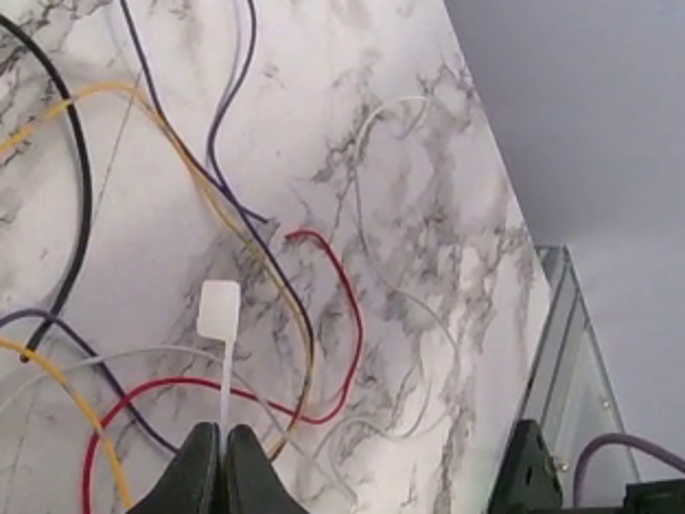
Which is closest to the camera between the spot at column 543, row 355 and the spot at column 320, row 307? the spot at column 320, row 307
Depth of the spot at column 506, row 307 from the viewer (cm)? roughly 57.4 centimeters
What depth does the camera see the spot at column 561, row 29 at (cm)? roughly 66.0 centimeters
Which is more close to camera, the spot at column 7, row 313 or the spot at column 666, row 348? the spot at column 7, row 313
Please tell me the depth of the spot at column 627, row 92 as seen from the camera. I need it in cm. roughly 66.9 centimeters
